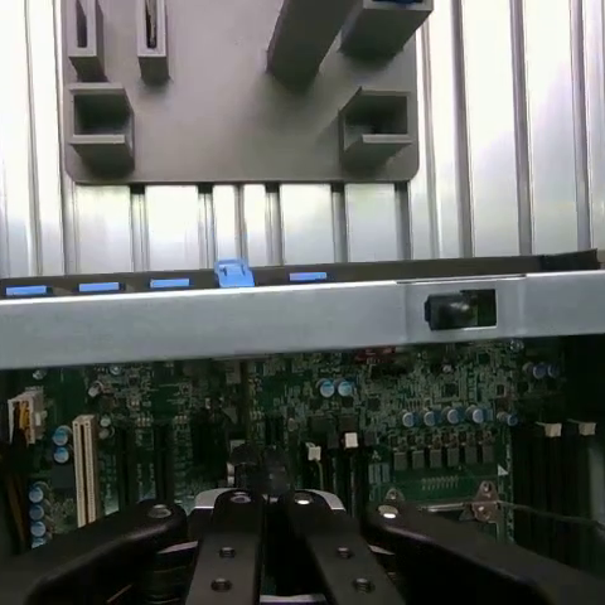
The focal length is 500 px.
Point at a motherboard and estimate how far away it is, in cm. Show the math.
Pixel: (412, 422)
Endpoints: (29, 463), (510, 439)
Size in the image = sqrt((510 - 29)**2 + (463 - 439)**2) = 482 px
Physical size ~ 27.3 cm
Distance from the camera = focal length * physical size / size in the image = 500 * 27.3 / 482 = 28.3 cm
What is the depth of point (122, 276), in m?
0.273
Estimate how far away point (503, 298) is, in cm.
13.1
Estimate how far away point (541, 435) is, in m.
0.275
